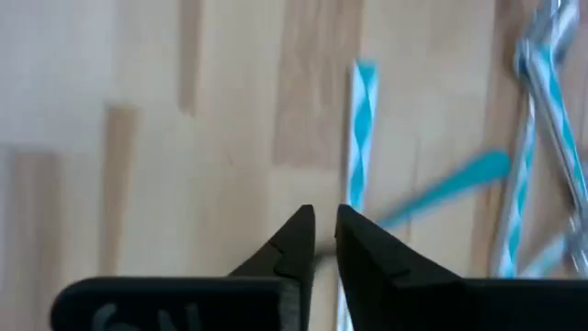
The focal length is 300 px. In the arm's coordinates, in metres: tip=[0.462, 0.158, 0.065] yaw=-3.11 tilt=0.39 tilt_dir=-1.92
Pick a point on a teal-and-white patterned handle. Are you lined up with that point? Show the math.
Teal-and-white patterned handle: pixel (364, 74)
Going straight down, the gripper lands at: (301, 199)
Offset right in the picture ≈ 0.035 m
Offset up in the picture ≈ 0.070 m
Picture right, in the arm's axes = (cos(yaw), sin(yaw)) = (cos(-3.11), sin(-3.11)) = (-1.000, -0.032)
Picture up, in the arm's axes = (-sin(yaw), cos(yaw)) = (0.032, -1.000)
Move = offset right × picture right + offset up × picture up = 0.035 × (-1.000, -0.032) + 0.070 × (0.032, -1.000) = (-0.033, -0.071) m
Goal = tip + move = (0.462, 0.158) + (-0.033, -0.071) = (0.429, 0.087) m
Length of the move = √((-0.033)² + (-0.071)²) = 0.078 m
Lined up (within 0.02 m)? 0.078 ≥ 0.02, so no
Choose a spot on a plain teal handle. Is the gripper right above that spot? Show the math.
Plain teal handle: pixel (487, 169)
Going straight down, the gripper lands at: (301, 199)
Offset right in the picture ≈ 0.120 m
Offset up in the picture ≈ 0.016 m
Picture right, in the arm's axes = (cos(yaw), sin(yaw)) = (cos(-3.11), sin(-3.11)) = (-1.000, -0.032)
Picture up, in the arm's axes = (-sin(yaw), cos(yaw)) = (0.032, -1.000)
Move = offset right × picture right + offset up × picture up = 0.120 × (-1.000, -0.032) + 0.016 × (0.032, -1.000) = (-0.119, -0.020) m
Goal = tip + move = (0.462, 0.158) + (-0.119, -0.020) = (0.343, 0.138) m
Length of the move = √((-0.119)² + (-0.020)²) = 0.121 m
Lined up (within 0.02 m)? 0.121 ≥ 0.02, so no
